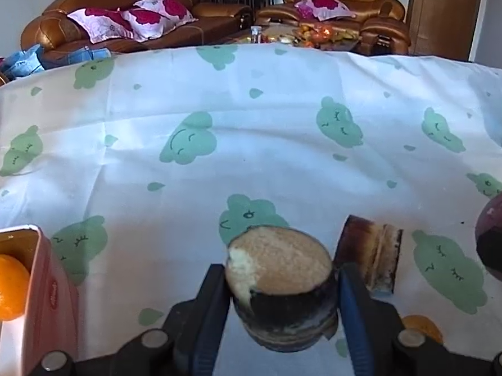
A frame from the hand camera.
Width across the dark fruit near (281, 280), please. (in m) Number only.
0.033
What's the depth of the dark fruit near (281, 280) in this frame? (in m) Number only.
0.101
